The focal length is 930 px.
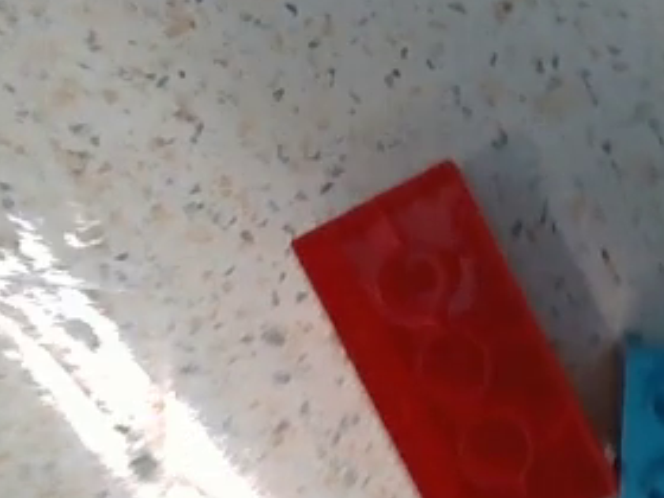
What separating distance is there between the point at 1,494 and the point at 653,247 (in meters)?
0.142

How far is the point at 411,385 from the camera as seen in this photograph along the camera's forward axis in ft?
0.522

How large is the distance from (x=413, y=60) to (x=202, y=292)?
2.46 inches

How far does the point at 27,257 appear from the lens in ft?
0.647

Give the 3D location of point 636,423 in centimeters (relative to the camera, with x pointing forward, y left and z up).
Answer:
(15.4, -5.2, -3.0)

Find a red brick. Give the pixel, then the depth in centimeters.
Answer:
(456, 366), 15.8 centimeters

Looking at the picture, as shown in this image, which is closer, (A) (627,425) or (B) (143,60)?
(A) (627,425)

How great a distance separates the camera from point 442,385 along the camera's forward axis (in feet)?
0.519

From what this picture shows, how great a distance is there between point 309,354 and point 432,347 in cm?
3.5

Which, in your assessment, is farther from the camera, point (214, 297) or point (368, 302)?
point (214, 297)

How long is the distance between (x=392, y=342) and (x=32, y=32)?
3.96 inches

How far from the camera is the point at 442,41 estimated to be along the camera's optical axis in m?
0.179

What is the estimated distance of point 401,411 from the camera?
0.523 ft

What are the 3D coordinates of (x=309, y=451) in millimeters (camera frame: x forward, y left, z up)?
(186, 4, -40)

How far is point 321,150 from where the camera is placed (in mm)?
184

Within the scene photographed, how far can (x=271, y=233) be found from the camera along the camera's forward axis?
187 millimetres

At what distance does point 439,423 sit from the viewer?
0.158 metres

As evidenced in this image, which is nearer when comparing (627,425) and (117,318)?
(627,425)
